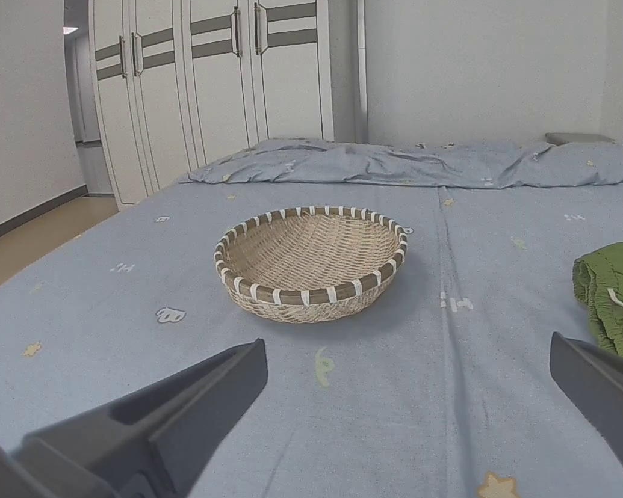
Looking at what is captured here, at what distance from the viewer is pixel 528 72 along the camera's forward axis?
1309 millimetres

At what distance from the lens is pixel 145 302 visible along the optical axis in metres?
0.495

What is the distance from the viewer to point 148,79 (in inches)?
60.64

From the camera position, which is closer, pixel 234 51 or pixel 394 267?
pixel 394 267

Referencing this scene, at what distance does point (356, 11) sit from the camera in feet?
4.780

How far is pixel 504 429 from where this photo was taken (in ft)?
0.758

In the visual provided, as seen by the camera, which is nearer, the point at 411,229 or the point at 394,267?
the point at 394,267

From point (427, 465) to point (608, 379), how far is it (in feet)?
0.750

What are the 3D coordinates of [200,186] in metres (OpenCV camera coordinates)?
(-0.382, -0.199, 1.063)

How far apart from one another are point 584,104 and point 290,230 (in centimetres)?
196.0

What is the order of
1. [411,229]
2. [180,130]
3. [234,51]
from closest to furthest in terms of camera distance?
[411,229], [234,51], [180,130]

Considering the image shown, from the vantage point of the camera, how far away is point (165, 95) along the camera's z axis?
155.5 centimetres

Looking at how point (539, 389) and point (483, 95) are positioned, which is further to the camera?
point (483, 95)

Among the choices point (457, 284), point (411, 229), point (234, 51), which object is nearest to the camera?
point (457, 284)

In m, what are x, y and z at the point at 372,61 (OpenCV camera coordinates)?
(0.308, -1.087, 1.590)

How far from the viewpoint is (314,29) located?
3.862 ft

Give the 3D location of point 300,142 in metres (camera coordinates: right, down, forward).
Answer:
(-0.057, -0.409, 1.198)

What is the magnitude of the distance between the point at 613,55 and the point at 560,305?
187.7 centimetres

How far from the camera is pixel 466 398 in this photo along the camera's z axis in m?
0.271

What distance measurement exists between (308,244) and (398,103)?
146.5 centimetres

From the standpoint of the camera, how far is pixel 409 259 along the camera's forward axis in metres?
0.508

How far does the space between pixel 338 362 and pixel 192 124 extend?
5.232ft

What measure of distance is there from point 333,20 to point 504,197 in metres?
1.160
